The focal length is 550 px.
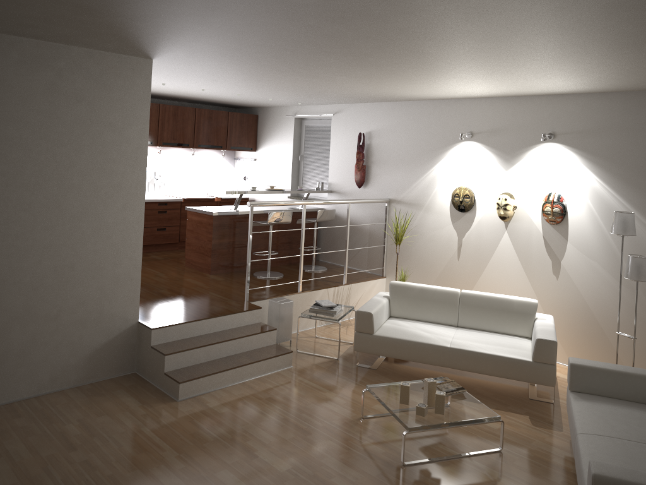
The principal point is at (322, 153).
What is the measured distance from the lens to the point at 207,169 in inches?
378

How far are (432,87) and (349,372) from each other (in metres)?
2.96

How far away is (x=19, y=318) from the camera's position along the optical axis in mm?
4269

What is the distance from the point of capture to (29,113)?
427cm

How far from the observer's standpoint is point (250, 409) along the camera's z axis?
14.2 feet

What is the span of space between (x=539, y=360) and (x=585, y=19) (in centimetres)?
304

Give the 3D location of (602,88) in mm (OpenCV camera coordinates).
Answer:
(2651, -625, 5245)

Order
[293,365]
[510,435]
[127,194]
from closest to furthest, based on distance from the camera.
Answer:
1. [510,435]
2. [127,194]
3. [293,365]

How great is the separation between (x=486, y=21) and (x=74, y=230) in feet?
11.7

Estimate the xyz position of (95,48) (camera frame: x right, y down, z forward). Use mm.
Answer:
(-1878, -867, 4561)

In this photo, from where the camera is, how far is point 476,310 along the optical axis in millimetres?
5450

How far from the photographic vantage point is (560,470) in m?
3.69

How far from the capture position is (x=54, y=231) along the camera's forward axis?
4431 mm

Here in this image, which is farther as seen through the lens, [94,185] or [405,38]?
[94,185]

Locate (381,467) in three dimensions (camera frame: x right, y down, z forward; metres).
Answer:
(0.39, 2.05, 3.62)

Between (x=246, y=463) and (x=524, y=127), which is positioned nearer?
(x=246, y=463)

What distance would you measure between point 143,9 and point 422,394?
3.36 meters

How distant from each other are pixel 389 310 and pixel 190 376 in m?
2.15

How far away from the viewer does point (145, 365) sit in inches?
190

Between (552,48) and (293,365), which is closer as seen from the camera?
(552,48)

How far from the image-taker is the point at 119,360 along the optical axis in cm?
484

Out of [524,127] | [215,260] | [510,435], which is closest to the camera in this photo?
[510,435]

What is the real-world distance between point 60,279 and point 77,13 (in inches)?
89.2
